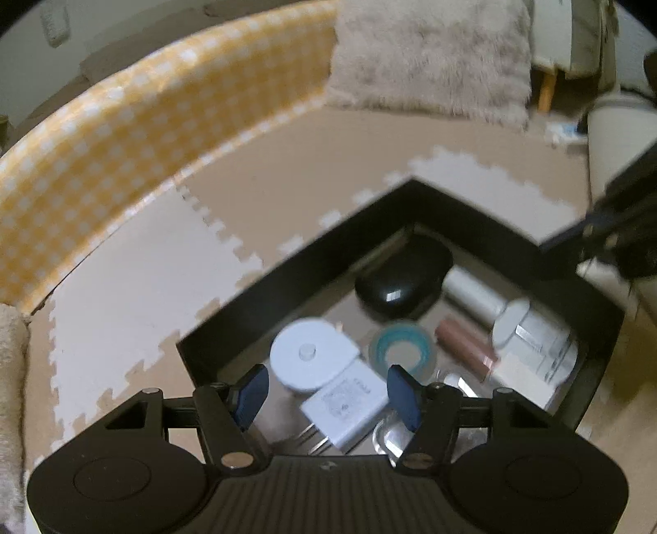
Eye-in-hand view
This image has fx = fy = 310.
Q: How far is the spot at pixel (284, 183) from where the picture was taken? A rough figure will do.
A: It's 36 cm away.
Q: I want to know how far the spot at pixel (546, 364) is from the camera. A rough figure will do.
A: The spot at pixel (546, 364) sits about 15 cm away.
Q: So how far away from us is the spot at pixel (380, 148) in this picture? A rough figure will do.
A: The depth is 37 cm.
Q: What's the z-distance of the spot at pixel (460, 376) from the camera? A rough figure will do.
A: It's 17 cm away.
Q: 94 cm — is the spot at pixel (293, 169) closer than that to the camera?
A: Yes.
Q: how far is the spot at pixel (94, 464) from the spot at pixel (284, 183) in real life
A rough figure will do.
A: The distance is about 36 cm.
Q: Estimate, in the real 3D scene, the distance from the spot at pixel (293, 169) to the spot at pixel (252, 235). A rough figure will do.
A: Roughly 13 cm in a straight line.
